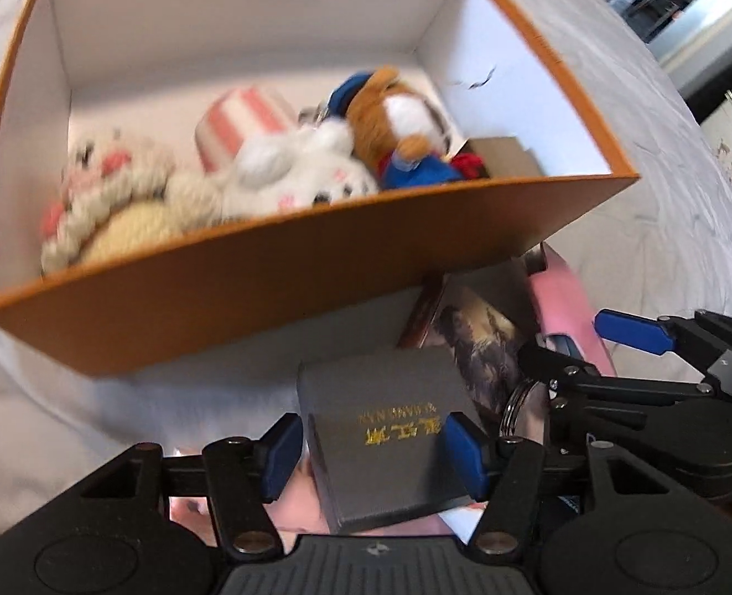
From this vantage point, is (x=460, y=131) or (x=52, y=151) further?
(x=460, y=131)

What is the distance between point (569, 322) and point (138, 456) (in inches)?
8.43

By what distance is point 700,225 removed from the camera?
46.5 centimetres

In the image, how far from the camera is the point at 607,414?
12.7 cm

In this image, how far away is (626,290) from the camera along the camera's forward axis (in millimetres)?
331

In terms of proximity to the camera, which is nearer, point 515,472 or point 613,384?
point 515,472

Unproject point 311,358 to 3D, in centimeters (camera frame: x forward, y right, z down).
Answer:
(21.7, -2.9, 3.3)

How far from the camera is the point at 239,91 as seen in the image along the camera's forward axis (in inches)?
6.99

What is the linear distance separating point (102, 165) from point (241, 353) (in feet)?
0.39

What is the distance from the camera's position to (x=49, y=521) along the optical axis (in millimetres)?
50

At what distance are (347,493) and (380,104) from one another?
190 millimetres

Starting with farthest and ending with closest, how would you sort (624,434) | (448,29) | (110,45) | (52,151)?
(448,29)
(110,45)
(52,151)
(624,434)

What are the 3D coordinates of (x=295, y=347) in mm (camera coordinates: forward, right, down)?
(216, -38, 26)

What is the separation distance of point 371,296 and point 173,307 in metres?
0.12

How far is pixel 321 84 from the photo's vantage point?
0.28 metres

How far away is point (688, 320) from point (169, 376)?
10.91 inches

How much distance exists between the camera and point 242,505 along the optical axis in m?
0.07

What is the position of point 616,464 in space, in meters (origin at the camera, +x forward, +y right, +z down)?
(0.076, 0.058, 0.038)

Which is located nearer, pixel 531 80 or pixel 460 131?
pixel 531 80

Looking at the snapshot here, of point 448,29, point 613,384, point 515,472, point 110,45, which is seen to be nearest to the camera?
point 515,472

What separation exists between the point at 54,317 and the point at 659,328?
0.26 metres

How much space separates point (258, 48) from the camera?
272 millimetres

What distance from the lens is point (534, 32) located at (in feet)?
0.72
